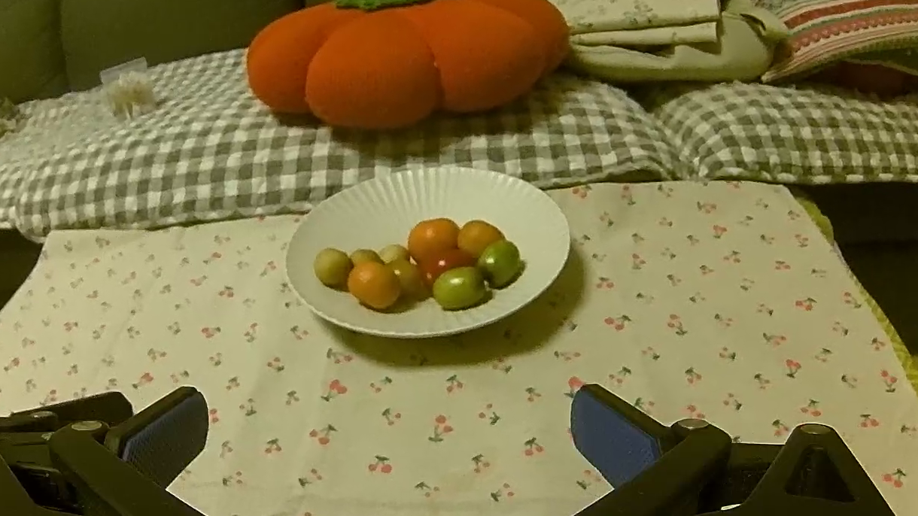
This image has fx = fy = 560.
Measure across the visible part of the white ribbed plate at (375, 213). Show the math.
Real size ≈ 20.7 cm
Opposite edges: (287, 252), (568, 252)
Apparent size = 568 − 287 = 281 px
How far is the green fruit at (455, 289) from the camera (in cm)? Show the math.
Real size ≈ 3.5 cm
Opposite edges: (433, 296), (484, 281)
Apparent size = √((484 − 433)² + (296 − 281)²) = 53 px
Depth = focal length × real size ÷ apparent size = 560 × 3.5 ÷ 53 = 37.0 cm
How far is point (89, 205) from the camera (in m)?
0.569
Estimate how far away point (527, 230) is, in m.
0.422
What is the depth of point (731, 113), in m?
0.509
